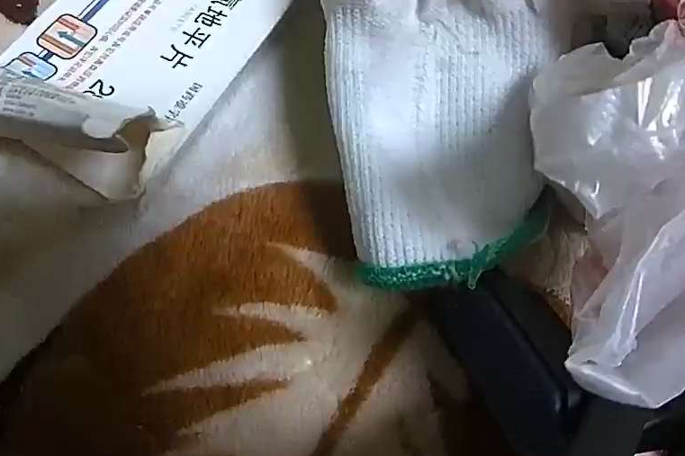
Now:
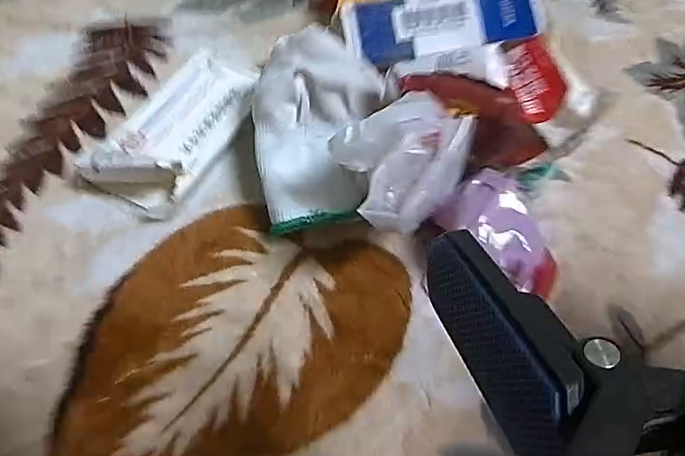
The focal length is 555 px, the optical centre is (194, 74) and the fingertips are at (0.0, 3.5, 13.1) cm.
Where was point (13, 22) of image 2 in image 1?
out of view
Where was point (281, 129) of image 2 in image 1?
[386, 30]
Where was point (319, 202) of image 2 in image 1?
[461, 213]
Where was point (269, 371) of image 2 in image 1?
out of view
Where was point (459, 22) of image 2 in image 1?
out of view
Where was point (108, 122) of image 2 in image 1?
out of view
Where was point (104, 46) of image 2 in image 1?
out of view
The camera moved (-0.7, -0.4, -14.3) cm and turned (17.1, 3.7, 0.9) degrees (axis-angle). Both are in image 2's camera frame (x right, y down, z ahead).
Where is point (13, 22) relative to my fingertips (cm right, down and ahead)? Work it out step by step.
Same point in image 1: out of view, so can't triangulate
Estimated depth ≈ 35.7 cm
Right of the camera ≈ -12.1 cm
Down from the camera ≈ -3.4 cm
From the fingertips = (right, down, depth) - fingertips = (-12.1, -3.4, 35.7) - (0.0, 3.5, 13.1) = (-12.1, -6.9, 22.6) cm
Between the fingers? no
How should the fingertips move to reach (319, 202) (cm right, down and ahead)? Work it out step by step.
Same point in image 1: (461, 213)
Lens distortion: large, but it has little effect on this depth
Corrected for the turn = (461, 213) rotated by (-17.1, -3.7, -0.9) degrees = (453, 397)
Disparity in y = 397 - 202 = 195 px
Pixels from centre = 397 - 74 = 323 px
Depth = (focal length × move down - pixels from centre × move ahead) / disparity = (555 × (-0.4) - 323 × (-14.3)) / 195 = (-222 - (-4618.9)) / 195 = 4396.9 / 195 = 22.5 cm
Right of the camera ≈ 5.2 cm
Down from the camera ≈ 5.4 cm
From the fingertips = (right, down, depth) - fingertips = (5.2, 5.4, 22.5) - (0.0, 3.5, 13.1) = (5.2, 1.9, 9.4) cm
Between the fingers? no
